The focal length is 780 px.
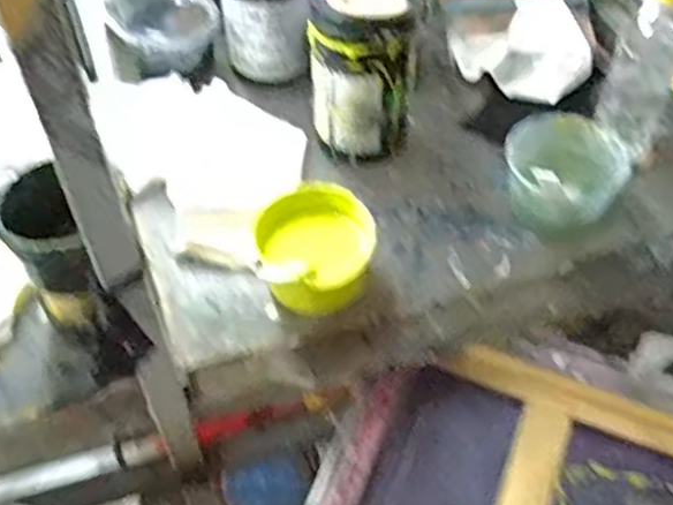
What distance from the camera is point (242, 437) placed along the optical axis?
31.72 inches

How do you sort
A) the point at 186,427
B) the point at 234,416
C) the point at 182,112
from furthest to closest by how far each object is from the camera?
the point at 182,112, the point at 234,416, the point at 186,427

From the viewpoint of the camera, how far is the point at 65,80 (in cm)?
40.5

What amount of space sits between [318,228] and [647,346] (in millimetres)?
358

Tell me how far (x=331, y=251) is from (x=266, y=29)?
1.038 ft

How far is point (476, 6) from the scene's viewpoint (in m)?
0.972

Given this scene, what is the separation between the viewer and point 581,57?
949mm

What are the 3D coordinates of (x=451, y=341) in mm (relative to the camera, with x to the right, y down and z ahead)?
(119, 93, 824)

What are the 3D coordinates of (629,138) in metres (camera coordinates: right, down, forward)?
(0.314, -0.122, 0.850)

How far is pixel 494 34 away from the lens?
3.184 ft

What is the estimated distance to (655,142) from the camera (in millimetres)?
907

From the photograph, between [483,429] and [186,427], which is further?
[483,429]

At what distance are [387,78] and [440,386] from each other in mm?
324

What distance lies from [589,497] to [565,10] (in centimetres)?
57.8

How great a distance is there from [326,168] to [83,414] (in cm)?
36.2

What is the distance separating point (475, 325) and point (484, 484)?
161mm

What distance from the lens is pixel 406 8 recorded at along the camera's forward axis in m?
0.793

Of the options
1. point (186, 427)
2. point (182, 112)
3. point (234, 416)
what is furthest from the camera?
point (182, 112)

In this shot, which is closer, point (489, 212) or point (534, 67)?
point (489, 212)

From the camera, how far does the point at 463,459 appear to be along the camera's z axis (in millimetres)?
811

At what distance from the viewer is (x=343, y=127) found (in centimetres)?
83.3

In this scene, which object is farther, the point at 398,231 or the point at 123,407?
the point at 398,231

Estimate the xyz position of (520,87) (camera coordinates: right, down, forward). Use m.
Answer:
(0.219, -0.198, 0.941)
